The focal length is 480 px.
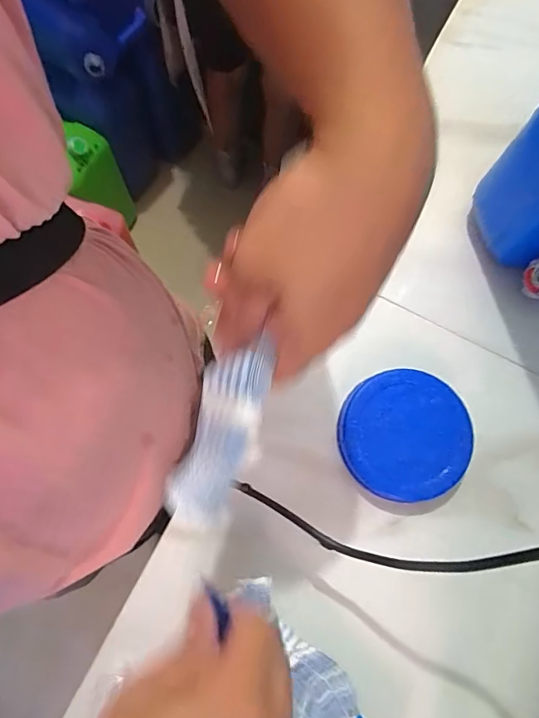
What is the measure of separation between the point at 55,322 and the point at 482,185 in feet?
1.372

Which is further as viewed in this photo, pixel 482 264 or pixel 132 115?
pixel 132 115

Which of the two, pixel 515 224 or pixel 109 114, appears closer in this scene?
pixel 515 224

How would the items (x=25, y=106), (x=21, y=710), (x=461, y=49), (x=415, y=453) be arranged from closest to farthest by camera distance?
(x=25, y=106), (x=415, y=453), (x=461, y=49), (x=21, y=710)

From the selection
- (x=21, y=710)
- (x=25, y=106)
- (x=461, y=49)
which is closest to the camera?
(x=25, y=106)

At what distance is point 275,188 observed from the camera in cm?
21.3

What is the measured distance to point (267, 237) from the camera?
215 millimetres

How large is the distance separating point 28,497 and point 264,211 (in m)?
0.216

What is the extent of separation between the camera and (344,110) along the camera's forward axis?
0.189m

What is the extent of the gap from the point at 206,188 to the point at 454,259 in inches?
43.14

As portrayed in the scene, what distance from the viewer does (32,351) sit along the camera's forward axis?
0.852 ft

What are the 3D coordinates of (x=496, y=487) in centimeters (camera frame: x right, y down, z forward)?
(21.1, 12.0, 44.5)

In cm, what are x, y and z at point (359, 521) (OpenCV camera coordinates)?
(8.2, 14.8, 43.6)

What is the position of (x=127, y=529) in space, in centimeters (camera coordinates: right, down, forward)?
(-11.6, 13.9, 39.2)

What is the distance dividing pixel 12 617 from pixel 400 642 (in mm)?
1097

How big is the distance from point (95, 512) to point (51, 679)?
38.57 inches

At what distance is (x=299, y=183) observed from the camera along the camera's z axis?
20.7cm

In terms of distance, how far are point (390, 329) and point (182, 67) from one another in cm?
87.1

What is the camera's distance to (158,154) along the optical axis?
4.802ft

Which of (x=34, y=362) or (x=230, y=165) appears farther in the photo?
(x=230, y=165)

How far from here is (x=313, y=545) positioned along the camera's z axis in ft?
1.428

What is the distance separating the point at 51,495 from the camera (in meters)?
0.300

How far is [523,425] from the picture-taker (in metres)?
0.462
